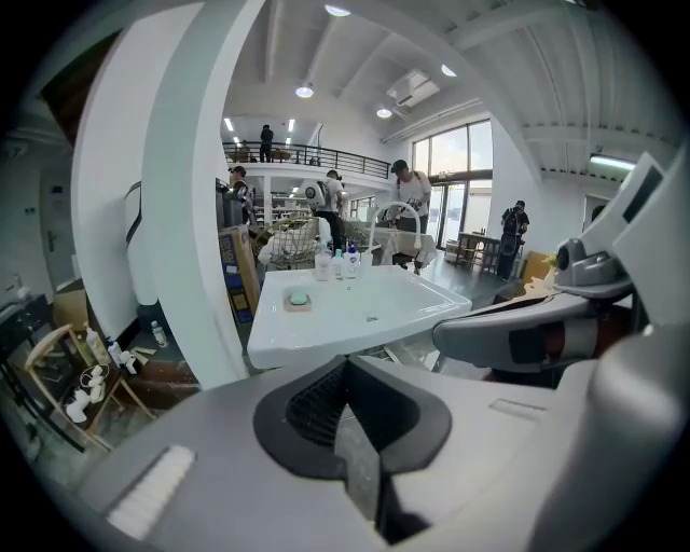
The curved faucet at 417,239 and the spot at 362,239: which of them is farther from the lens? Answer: The spot at 362,239
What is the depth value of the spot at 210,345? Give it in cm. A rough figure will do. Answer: 55 cm
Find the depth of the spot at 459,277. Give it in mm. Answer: 2860 mm
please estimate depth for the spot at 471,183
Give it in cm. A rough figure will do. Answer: 397 cm
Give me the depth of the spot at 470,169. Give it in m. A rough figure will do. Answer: 3.83 m
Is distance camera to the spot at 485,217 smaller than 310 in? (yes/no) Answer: Yes
